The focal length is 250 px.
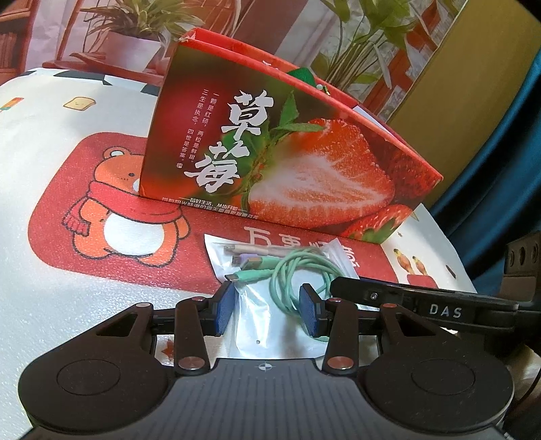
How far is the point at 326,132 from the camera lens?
0.171 metres

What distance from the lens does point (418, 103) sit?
56.4cm

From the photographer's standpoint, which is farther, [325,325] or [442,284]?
[442,284]

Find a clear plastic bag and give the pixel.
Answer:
(257,325)

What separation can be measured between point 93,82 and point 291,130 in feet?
1.191

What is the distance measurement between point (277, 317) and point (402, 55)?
697 mm

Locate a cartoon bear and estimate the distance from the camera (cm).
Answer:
(125, 210), 16.7 cm

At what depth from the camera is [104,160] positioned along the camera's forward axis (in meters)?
0.189

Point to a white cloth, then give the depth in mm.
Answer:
(51, 237), 120 mm

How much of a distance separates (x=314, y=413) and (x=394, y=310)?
6.2cm

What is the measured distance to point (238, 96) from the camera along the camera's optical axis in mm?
141

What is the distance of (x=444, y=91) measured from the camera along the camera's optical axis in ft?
1.668

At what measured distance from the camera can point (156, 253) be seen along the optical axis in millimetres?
157

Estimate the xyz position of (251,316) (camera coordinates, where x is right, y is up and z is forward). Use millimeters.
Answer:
(-9, -54, 148)

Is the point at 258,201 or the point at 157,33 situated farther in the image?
the point at 157,33

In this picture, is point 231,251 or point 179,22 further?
point 179,22

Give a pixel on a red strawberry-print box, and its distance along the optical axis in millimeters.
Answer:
(287, 162), 186 millimeters

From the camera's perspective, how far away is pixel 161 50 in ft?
1.366

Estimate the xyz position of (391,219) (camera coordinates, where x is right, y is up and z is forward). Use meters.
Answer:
(0.146, 0.008, 0.271)

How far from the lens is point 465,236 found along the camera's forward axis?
0.502 metres

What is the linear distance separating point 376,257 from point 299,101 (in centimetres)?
21.0
